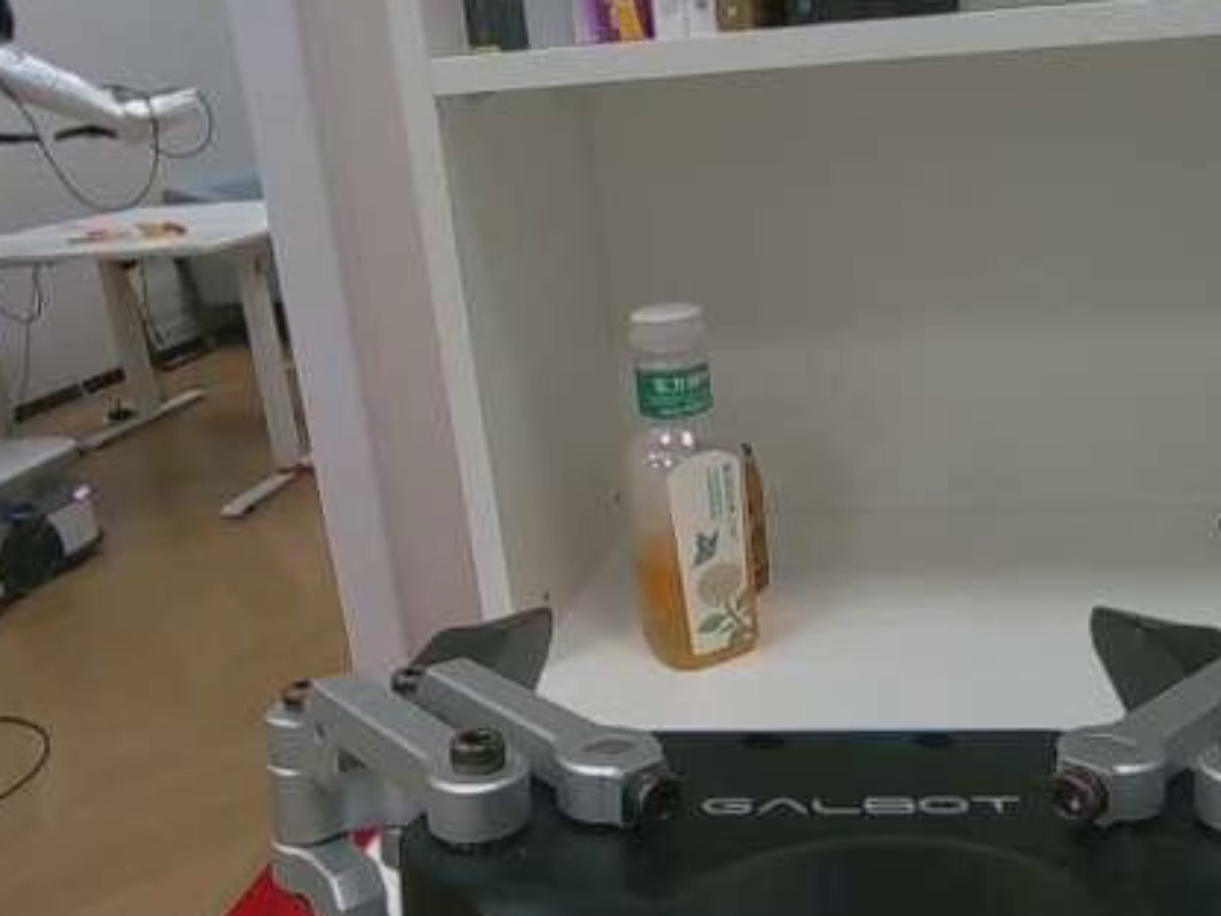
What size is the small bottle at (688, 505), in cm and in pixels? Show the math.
Real size ≈ 19.8 cm
Opposite edges: (672, 307), (701, 664)
Size in pixels = √((701 - 672)² + (664 - 307)²) = 358 px
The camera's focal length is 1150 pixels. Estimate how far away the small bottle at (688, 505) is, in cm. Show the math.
Depth = focal length × real size / size in pixels = 1150 × 19.8 / 358 = 63.6 cm
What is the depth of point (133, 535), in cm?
294.0
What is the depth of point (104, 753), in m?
1.956
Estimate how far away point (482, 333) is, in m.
0.606
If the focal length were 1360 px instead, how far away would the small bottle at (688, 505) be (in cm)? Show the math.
Depth = focal length × real size / size in pixels = 1360 × 19.8 / 358 = 75.2 cm
